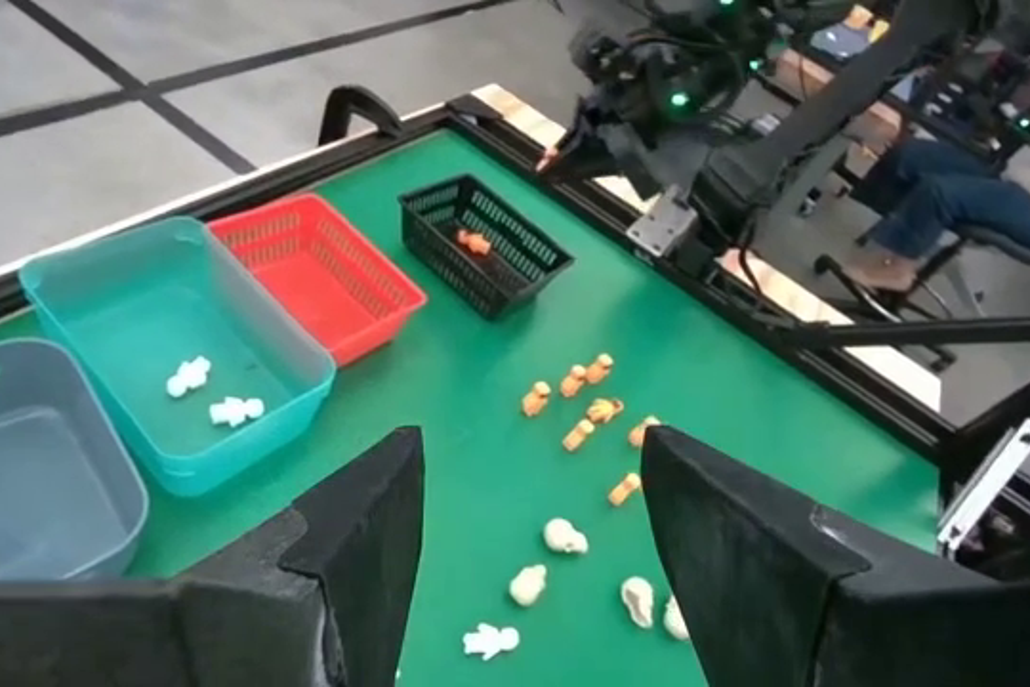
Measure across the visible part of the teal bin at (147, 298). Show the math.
Physical size ≈ 19.4 cm
Edges: (110, 236), (267, 455)
Size in pixels = √((267 - 110)² + (455 - 236)²) = 269 px
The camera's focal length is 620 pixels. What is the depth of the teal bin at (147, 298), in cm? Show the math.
Depth = focal length · physical size / size in pixels = 620 · 19.4 / 269 = 44.7 cm
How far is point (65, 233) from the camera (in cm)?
157.6
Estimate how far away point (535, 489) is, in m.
0.497
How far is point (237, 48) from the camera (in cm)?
245.1
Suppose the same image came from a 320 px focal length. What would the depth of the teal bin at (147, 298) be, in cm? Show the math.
Depth = focal length · physical size / size in pixels = 320 · 19.4 / 269 = 23.1 cm
